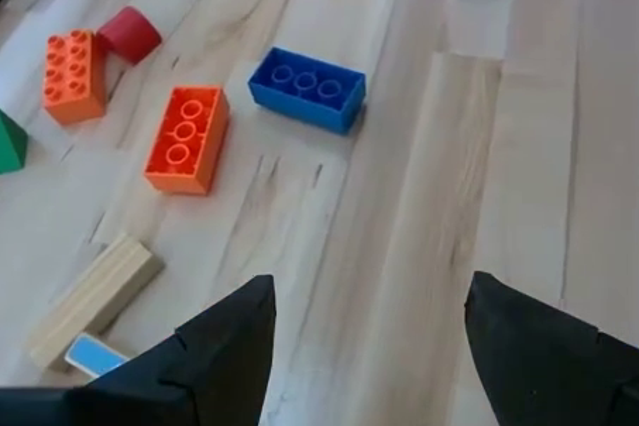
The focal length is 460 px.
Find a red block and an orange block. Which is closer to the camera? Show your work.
Red block: at (129, 35), depth ≈ 31.7 cm
Orange block: at (178, 172), depth ≈ 26.1 cm
Comparison: 26.1 < 31.7
Closer to the camera: orange block
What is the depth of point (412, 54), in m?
0.301
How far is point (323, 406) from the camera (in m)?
0.212
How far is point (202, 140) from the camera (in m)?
0.269
